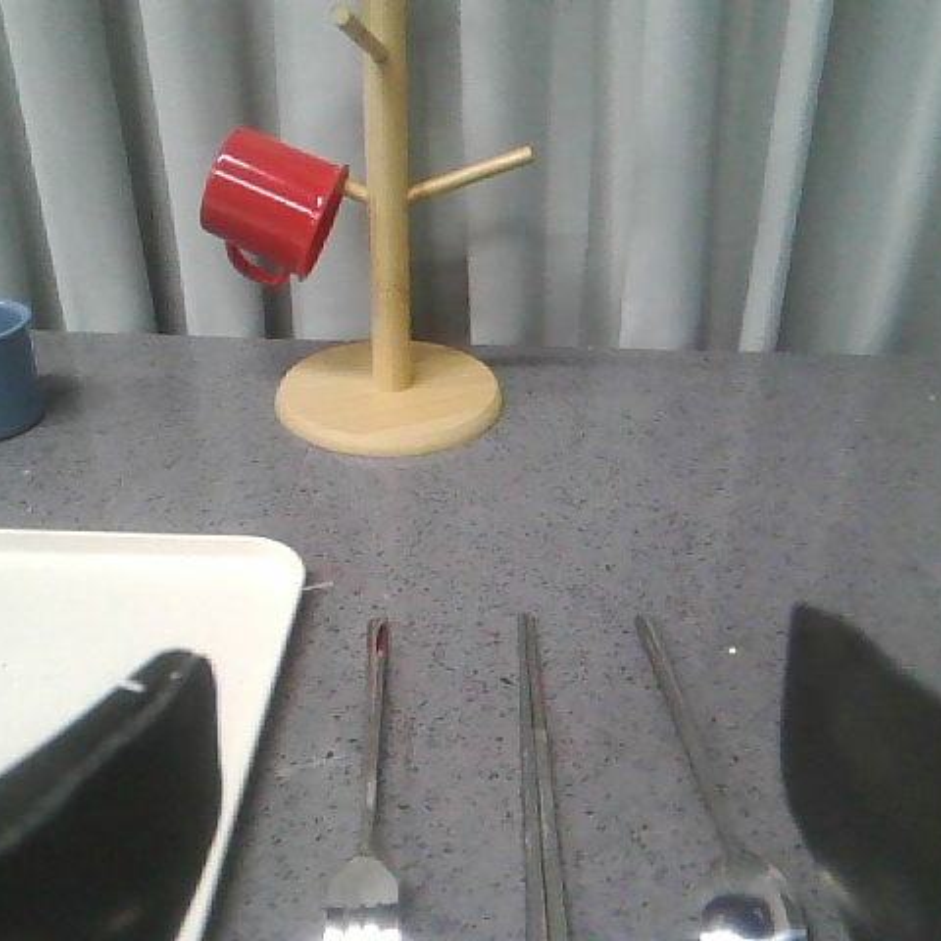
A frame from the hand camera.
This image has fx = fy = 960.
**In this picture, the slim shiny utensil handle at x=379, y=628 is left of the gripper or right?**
left

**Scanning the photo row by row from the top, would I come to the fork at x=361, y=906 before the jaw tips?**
no

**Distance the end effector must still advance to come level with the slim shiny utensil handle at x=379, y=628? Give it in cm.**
29.1

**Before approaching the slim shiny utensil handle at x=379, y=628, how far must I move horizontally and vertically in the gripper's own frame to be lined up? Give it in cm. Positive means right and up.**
(-5.6, -16.4)

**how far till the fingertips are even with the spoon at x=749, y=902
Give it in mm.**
160

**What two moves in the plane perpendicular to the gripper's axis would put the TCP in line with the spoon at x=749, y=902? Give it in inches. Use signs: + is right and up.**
(3.4, -7.5)

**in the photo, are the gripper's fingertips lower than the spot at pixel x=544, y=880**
no

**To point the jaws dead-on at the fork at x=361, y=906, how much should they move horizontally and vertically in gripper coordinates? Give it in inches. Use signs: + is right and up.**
(-1.8, -6.9)

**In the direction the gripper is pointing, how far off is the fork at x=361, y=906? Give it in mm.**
142

